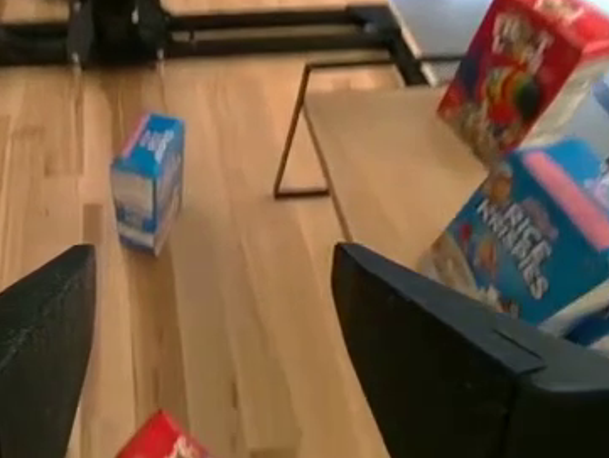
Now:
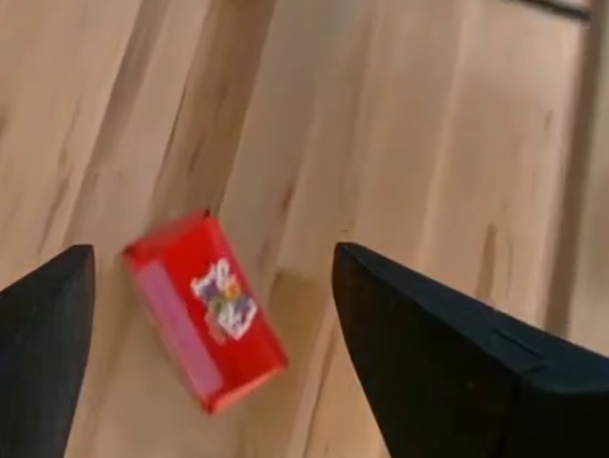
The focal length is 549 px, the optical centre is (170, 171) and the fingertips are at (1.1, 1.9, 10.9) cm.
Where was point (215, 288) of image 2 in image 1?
[181, 457]
